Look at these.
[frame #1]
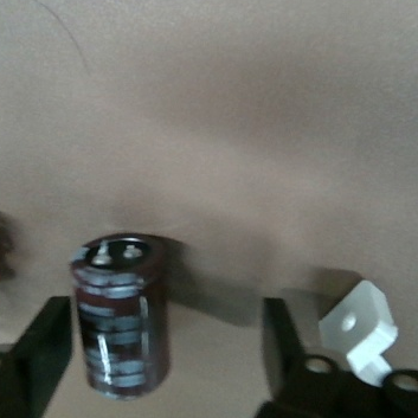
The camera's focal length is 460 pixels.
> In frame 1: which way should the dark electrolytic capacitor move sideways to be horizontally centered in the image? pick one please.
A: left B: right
B
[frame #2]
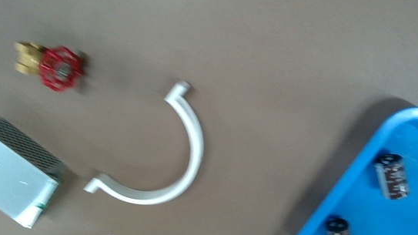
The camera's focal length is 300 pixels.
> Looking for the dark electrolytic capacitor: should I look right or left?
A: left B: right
B
